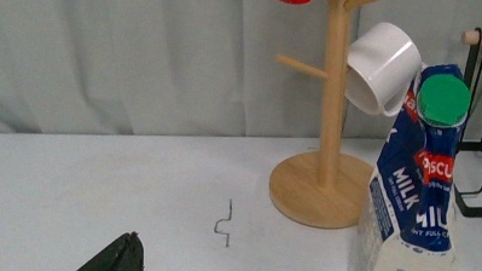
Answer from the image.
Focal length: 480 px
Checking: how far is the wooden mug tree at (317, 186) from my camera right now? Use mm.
518 millimetres
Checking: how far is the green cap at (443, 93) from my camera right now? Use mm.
290 millimetres
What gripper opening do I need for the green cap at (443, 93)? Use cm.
3.0 centimetres
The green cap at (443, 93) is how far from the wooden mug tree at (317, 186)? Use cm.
24.9 centimetres
